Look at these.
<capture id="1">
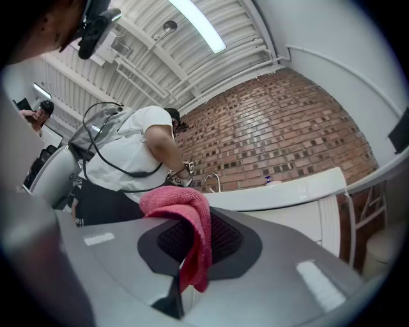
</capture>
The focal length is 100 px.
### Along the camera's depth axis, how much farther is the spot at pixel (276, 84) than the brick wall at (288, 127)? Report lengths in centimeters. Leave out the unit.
26.5

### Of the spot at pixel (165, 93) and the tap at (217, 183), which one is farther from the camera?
spot at pixel (165, 93)

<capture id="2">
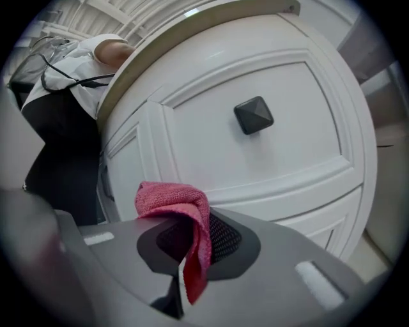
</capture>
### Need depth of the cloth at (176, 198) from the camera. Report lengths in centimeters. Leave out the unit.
8.4

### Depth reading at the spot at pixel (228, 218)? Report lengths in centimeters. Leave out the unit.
7.9

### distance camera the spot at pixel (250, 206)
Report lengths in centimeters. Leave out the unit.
9.7

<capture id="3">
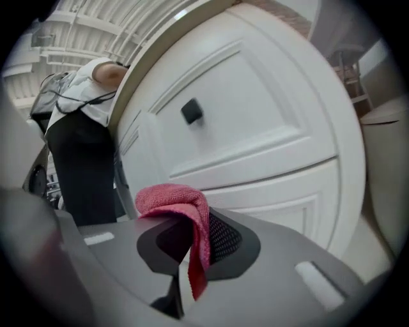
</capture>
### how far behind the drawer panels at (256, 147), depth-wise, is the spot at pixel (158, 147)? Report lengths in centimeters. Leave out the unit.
9.0

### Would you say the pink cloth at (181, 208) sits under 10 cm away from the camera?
yes

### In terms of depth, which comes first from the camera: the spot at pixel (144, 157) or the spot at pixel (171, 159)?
spot at pixel (171, 159)

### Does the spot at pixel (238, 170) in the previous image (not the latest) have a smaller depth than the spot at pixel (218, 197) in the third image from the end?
yes

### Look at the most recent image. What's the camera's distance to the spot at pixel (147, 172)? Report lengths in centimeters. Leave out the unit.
23.9

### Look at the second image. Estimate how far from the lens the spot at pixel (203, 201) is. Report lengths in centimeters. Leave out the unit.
9.6

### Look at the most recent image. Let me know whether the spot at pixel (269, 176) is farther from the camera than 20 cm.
no

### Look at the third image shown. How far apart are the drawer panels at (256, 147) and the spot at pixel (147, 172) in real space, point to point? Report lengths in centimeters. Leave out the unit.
25.8

